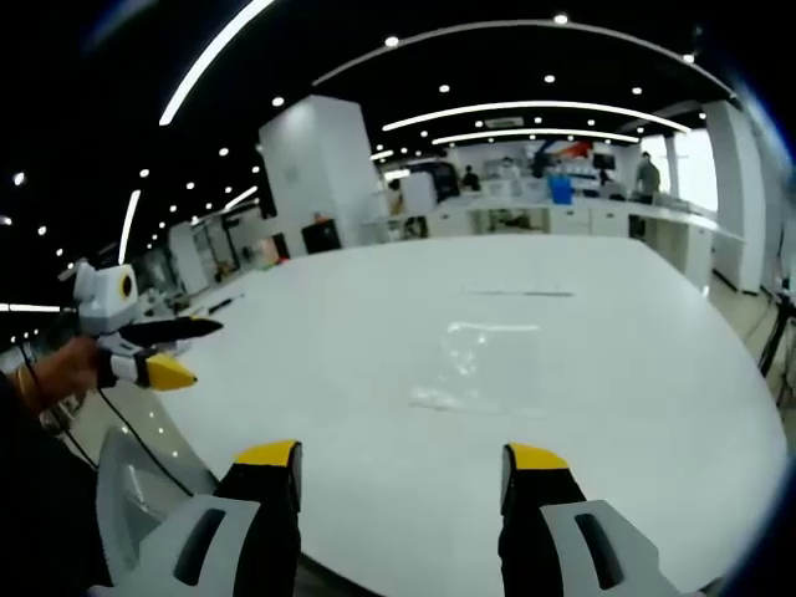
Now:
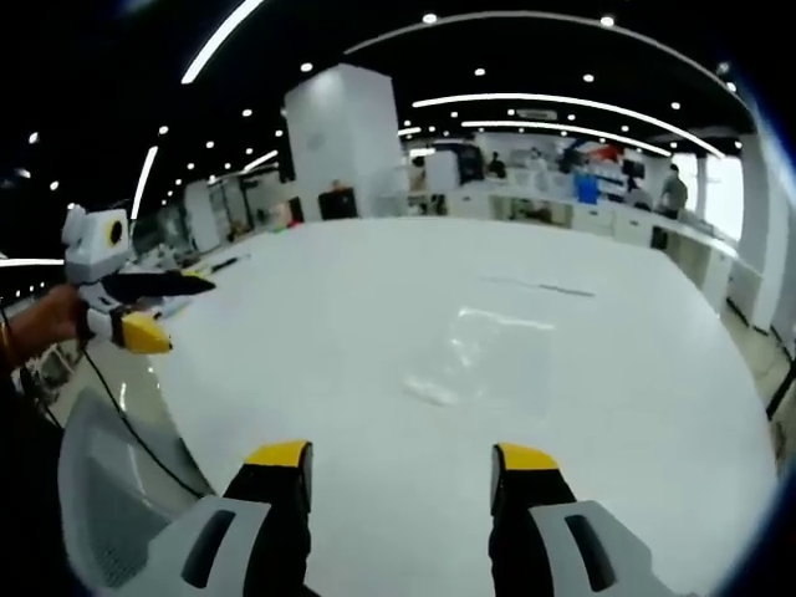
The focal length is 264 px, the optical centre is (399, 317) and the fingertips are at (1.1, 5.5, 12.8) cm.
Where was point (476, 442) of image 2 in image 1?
[481, 439]
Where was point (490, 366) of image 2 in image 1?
[486, 371]
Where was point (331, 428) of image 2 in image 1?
[342, 442]
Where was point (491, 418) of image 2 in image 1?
[495, 418]
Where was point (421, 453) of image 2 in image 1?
[431, 455]
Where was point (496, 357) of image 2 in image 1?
[489, 362]
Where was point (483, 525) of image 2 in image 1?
[492, 522]
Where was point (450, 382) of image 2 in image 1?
[451, 390]
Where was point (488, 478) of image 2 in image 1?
[498, 477]
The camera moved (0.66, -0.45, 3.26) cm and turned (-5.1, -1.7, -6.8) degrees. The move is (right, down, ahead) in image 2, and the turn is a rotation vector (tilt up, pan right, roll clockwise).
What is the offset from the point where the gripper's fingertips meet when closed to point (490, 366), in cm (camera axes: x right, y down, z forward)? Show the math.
In image 1: (486, 371)
Lens distortion: small
Without the rotation = (486, 371) rotated by (5.1, 1.7, 6.8) degrees = (488, 358)
Parallax in y = 358 − 366 = -8 px, too small to triangulate
Depth by eye ≈ 31.6 cm
Right of the camera ≈ 11.5 cm
Down from the camera ≈ 6.2 cm
From the fingertips = (right, down, depth) − fingertips = (11.5, 6.2, 31.6) − (1.1, 5.5, 12.8) = (10.4, 0.7, 18.8) cm
Between the fingers? no
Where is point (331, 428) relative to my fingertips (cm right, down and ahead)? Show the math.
In image 1: (342, 442)
Lens distortion: too large to triangulate
Depth by eye ≈ 26.2 cm
Right of the camera ≈ -7.4 cm
Down from the camera ≈ 12.1 cm
From the fingertips = (right, down, depth) − fingertips = (-7.4, 12.1, 26.2) − (1.1, 5.5, 12.8) = (-8.5, 6.6, 13.4) cm
Between the fingers? no
